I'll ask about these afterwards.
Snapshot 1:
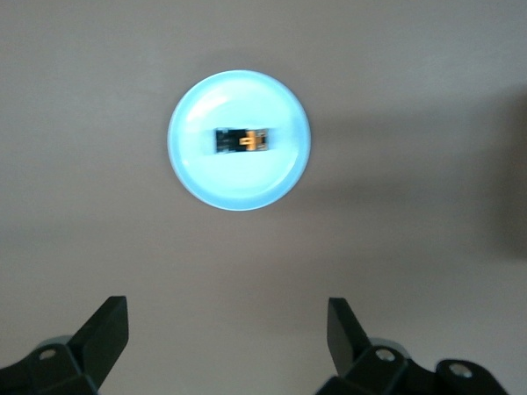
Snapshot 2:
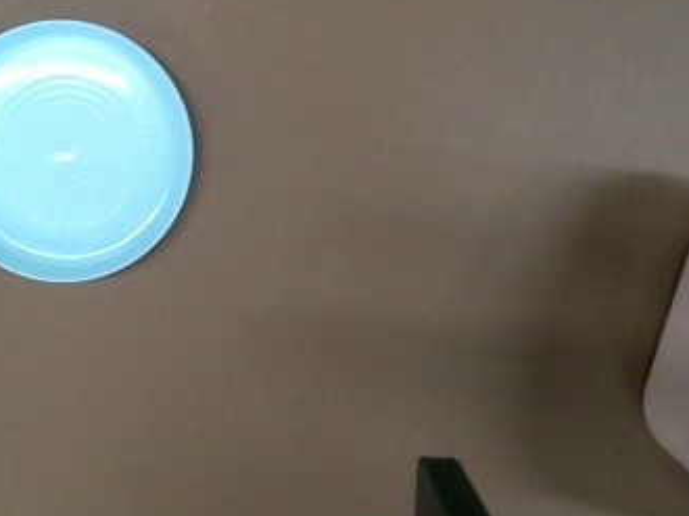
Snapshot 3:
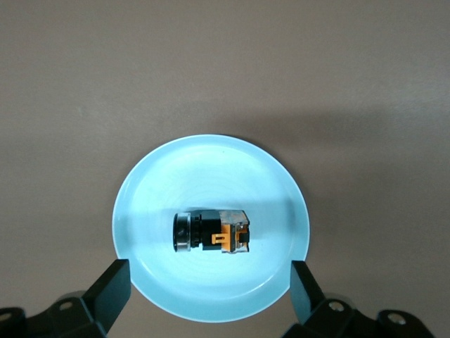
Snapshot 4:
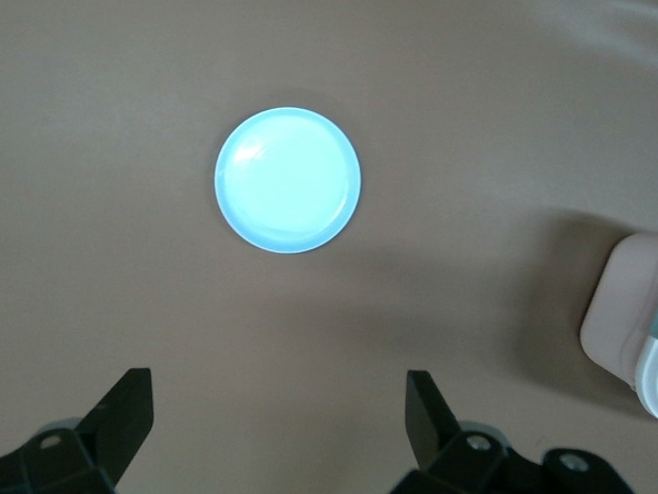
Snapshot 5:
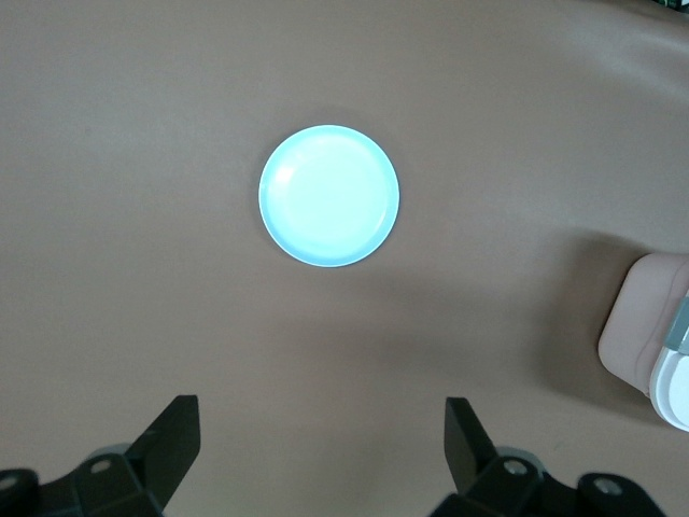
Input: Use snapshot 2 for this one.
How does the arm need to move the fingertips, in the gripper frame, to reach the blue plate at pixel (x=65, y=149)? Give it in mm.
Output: Left 107mm / up 59mm / forward 426mm.
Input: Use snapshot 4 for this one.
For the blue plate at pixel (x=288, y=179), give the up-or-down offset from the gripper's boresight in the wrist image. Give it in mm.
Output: Up 94mm.
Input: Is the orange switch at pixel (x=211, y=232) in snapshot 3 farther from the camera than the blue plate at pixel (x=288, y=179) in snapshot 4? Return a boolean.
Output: False
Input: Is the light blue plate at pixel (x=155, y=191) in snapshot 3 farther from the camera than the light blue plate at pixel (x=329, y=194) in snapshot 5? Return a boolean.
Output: False
